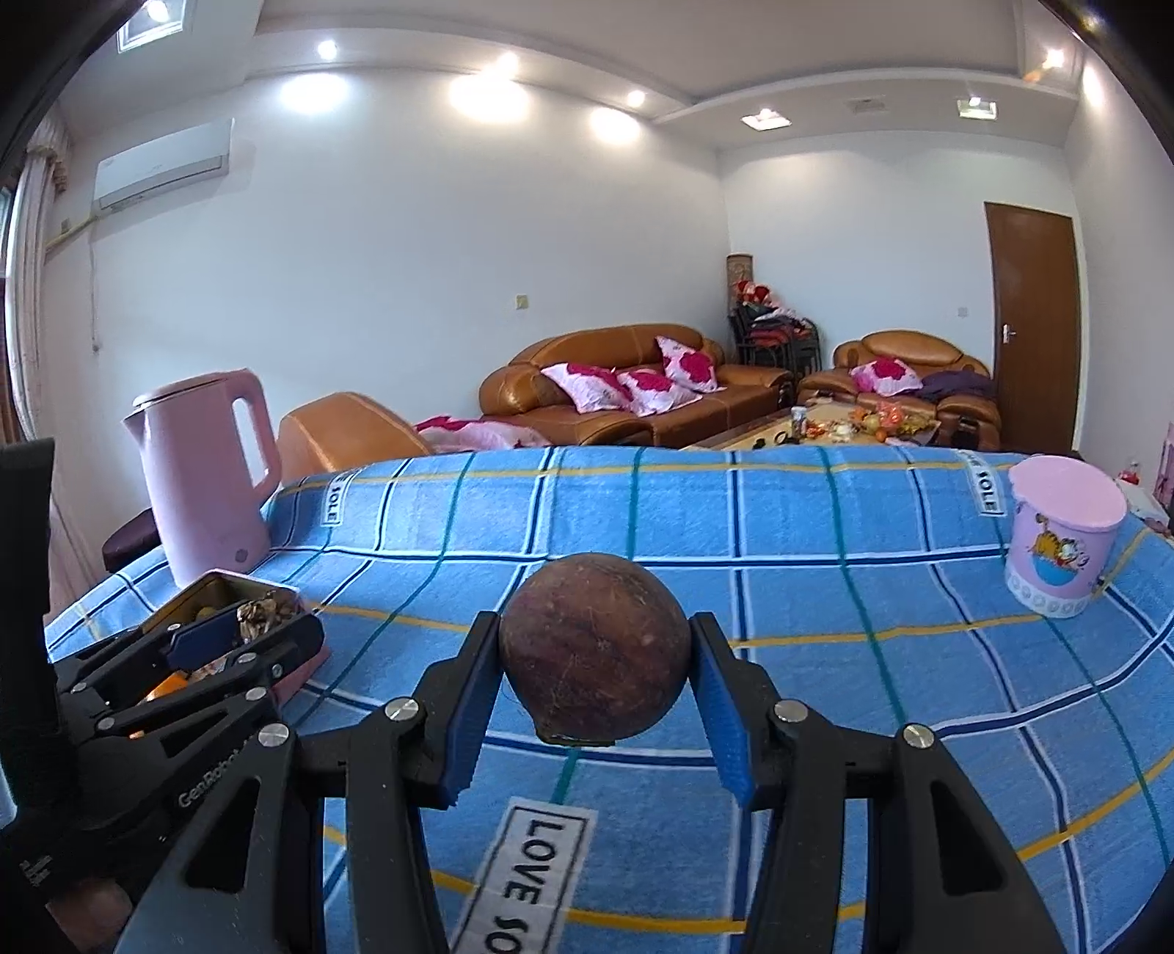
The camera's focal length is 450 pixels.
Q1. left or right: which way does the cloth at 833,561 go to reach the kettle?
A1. left

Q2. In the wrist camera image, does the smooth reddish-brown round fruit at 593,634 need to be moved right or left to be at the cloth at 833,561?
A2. right

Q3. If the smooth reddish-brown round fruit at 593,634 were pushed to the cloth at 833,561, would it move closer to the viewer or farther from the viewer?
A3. farther

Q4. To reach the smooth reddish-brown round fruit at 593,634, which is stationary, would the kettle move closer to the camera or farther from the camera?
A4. closer

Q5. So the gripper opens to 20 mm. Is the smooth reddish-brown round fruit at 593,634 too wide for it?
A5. yes

